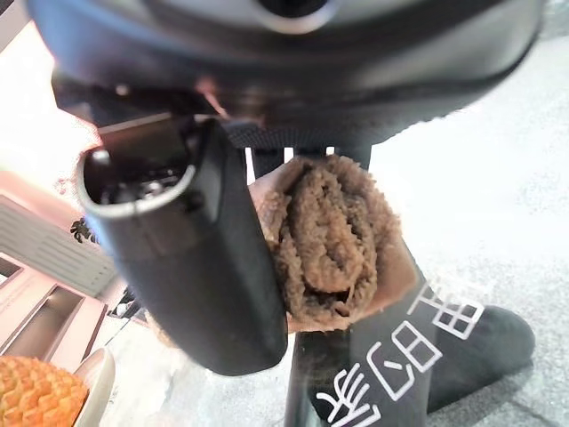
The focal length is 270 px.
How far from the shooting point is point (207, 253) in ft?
0.23

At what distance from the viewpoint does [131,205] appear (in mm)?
56

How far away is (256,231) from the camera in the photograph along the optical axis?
0.270 ft

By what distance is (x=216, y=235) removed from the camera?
0.07m

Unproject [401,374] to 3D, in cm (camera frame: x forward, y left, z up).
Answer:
(12.4, -5.5, -7.1)

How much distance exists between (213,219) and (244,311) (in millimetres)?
34

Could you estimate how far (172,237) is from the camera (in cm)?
6.2

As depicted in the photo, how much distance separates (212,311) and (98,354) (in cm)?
37.2

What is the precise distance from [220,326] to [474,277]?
50.6 centimetres

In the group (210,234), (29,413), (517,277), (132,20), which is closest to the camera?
(132,20)

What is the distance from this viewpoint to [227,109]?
6.2cm

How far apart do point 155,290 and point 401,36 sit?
0.257 feet

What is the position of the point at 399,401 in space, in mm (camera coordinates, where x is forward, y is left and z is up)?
(119, -51, -81)

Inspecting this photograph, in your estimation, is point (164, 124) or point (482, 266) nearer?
point (164, 124)

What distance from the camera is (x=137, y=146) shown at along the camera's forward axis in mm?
61

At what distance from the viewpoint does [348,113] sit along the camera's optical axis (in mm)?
62

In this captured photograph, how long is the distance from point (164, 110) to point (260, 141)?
1.10 inches

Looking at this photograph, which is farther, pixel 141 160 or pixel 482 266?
pixel 482 266

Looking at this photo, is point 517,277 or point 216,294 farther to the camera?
point 517,277

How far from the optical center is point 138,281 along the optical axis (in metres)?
0.07

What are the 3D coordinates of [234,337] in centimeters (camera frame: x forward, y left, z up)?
(8.4, 1.6, -3.7)

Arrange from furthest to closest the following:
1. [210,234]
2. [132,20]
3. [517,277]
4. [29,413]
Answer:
1. [517,277]
2. [29,413]
3. [210,234]
4. [132,20]
